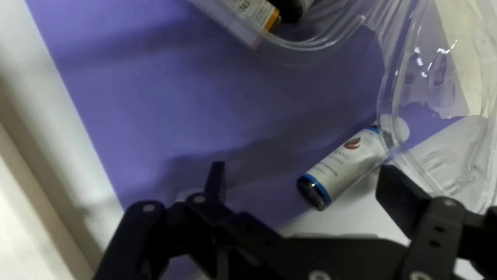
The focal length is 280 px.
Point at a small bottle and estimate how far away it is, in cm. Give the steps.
Pixel: (352, 160)
Opposite edges: (305, 198), (380, 138)
Apparent size = sqrt((380 - 305)^2 + (198 - 138)^2) = 96 px
True size ≈ 5.9 cm
Depth = focal length * true size / apparent size = 280 * 5.9 / 96 = 17.2 cm
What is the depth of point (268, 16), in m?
0.16
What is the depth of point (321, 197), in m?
0.16
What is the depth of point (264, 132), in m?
0.18
